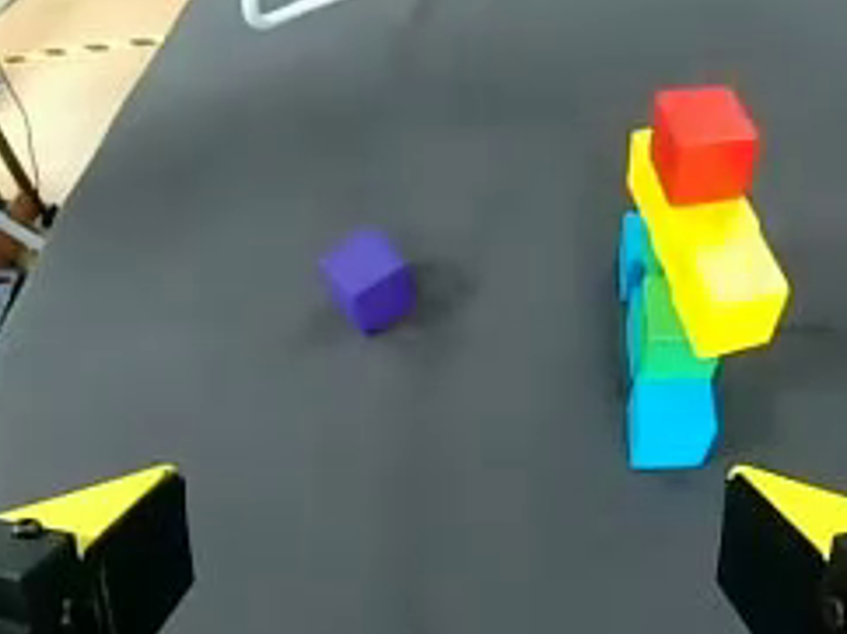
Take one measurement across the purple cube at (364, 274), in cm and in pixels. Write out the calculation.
Physical size ≈ 4.8 cm
Edges: (339, 242), (402, 321)
Size in the image = √((402 − 339)² + (321 − 242)²) = 101 px
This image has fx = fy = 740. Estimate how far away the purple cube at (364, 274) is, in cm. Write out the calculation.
Distance = focal length × physical size / size in the image = 740 × 4.8 / 101 = 35.2 cm
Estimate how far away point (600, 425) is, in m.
0.301
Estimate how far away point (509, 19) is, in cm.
52.6
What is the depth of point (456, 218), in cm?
39.1
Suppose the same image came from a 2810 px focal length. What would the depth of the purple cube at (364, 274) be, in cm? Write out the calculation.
Distance = focal length × physical size / size in the image = 2810 × 4.8 / 101 = 133.5 cm
